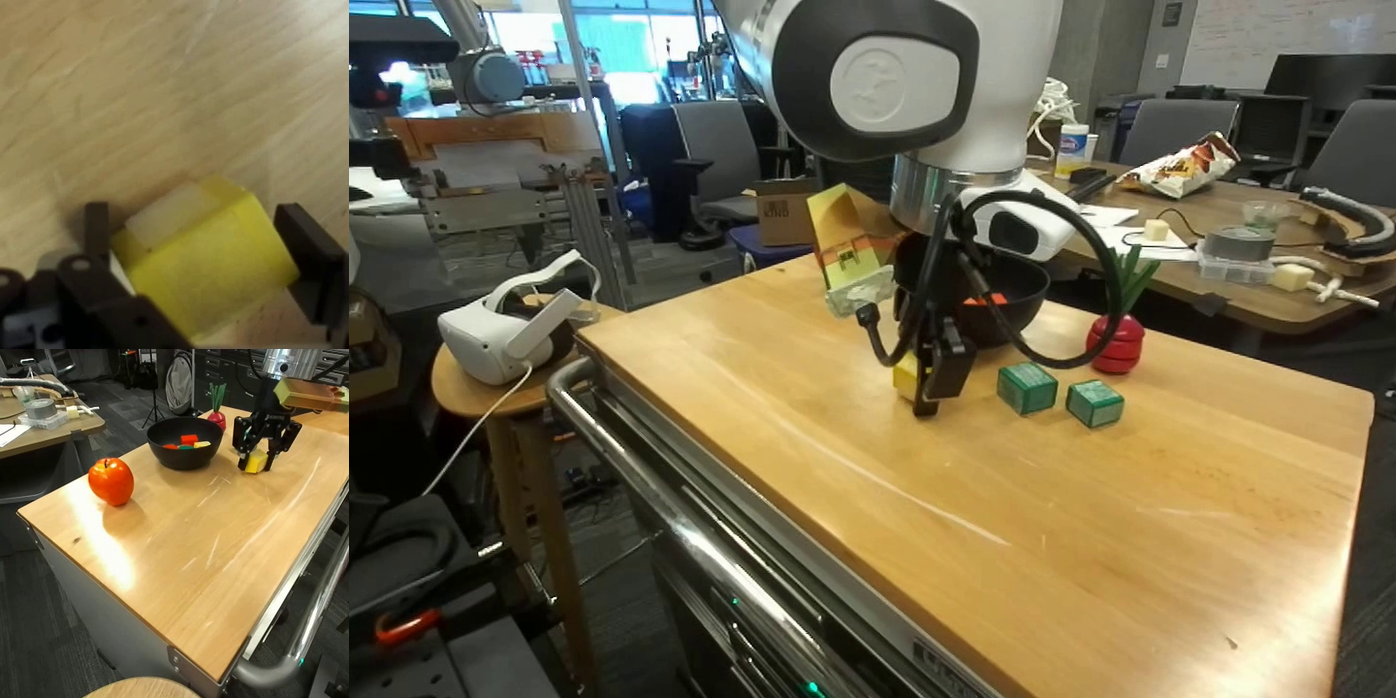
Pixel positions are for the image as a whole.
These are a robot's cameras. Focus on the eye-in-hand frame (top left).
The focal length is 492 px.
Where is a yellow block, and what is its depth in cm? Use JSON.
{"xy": [216, 263], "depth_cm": 13.3}
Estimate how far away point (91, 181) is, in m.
0.15
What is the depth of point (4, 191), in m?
0.15
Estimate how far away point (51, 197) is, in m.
0.15
